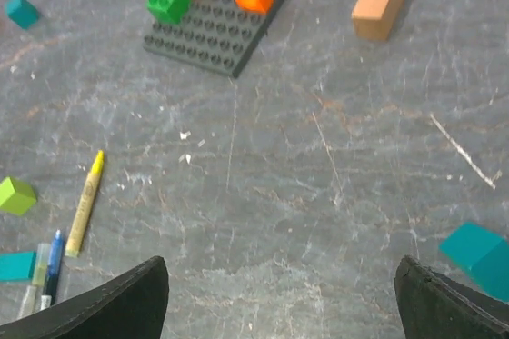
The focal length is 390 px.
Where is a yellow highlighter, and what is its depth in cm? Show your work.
Pixel: (95, 172)
Edges: (70, 256), (101, 150)
Size in pixels = √((101 − 70)² + (256 − 150)²) = 110 px
Physical size ≈ 10.4 cm
Depth = focal length × physical size / size in pixels = 390 × 10.4 / 110 = 36.9 cm
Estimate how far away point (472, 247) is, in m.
0.23
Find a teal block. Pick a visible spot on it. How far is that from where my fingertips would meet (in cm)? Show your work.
Where the fingertips would meet: pixel (281, 263), depth ≈ 15.0 cm
Teal block: pixel (478, 250), depth ≈ 22.2 cm
Forward = object depth − fingertip depth = 22.2 − 15.0 = 7.2 cm
Right of the fingertips ≈ 11.1 cm
Down from the fingertips ≈ 0.1 cm
Total distance = √(forward² + right² + down²) = √(7.2² + 11.1² + 0.1²) = 13.2 cm
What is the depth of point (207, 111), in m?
0.35
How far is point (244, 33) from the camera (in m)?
0.35
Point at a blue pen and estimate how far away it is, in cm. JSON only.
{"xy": [55, 254], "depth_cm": 36.1}
